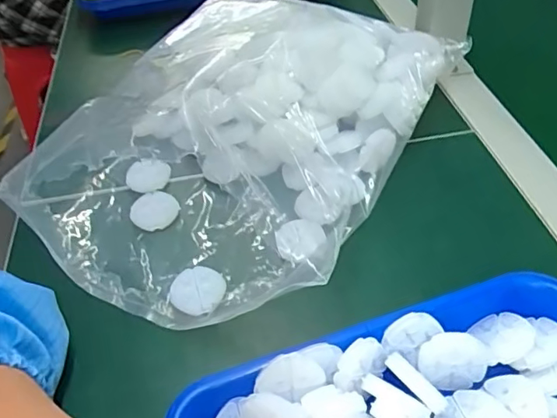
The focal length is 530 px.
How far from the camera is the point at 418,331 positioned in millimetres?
294

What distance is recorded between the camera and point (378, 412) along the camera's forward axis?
0.271 m

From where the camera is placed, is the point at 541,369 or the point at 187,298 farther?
the point at 187,298

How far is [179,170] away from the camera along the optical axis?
0.457 metres

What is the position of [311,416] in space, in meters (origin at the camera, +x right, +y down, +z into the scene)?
(0.016, 0.102, 0.260)

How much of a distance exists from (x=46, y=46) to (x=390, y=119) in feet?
3.580

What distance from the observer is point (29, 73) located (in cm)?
131.1

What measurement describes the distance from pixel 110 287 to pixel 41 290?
0.183ft

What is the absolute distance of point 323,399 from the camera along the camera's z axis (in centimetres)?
26.4

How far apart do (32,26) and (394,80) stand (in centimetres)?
107.1

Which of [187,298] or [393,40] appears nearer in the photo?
[187,298]

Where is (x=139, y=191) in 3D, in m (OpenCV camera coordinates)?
(-0.118, -0.015, 0.446)

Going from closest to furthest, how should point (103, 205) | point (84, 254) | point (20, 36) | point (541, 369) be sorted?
point (541, 369) → point (84, 254) → point (103, 205) → point (20, 36)

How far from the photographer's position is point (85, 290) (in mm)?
371

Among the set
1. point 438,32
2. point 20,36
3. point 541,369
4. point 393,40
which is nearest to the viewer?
point 541,369

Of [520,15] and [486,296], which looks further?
[520,15]

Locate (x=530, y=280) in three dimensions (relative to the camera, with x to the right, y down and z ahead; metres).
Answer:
(0.146, 0.042, 0.313)

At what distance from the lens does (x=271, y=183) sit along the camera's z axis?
44.0 centimetres

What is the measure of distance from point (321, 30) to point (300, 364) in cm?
30.7

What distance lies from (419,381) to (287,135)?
225 mm

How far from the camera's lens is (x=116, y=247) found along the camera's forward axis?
0.402 m

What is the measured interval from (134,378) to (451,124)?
33.1cm

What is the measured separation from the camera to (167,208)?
42.0 centimetres
